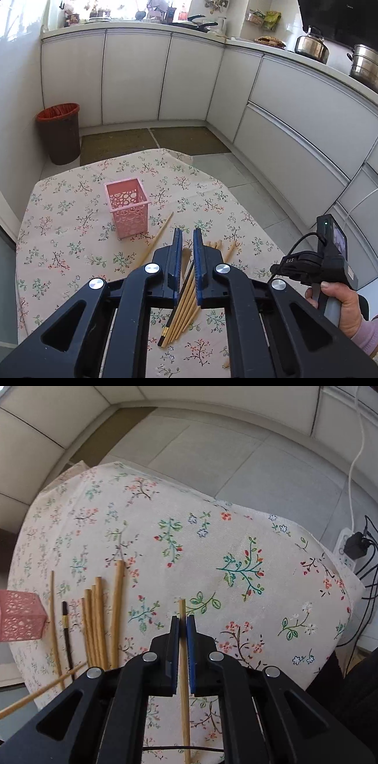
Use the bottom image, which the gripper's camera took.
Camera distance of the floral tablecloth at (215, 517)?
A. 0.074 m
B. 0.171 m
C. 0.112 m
B. 0.171 m
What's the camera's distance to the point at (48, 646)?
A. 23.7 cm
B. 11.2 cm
A. 23.7 cm
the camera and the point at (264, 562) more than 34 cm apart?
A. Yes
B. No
B. No
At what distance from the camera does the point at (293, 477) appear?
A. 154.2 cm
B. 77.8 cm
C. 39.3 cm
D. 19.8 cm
C. 39.3 cm
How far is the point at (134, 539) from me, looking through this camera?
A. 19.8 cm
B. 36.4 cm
A. 19.8 cm
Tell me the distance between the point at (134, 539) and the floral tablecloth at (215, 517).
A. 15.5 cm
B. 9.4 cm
B. 9.4 cm
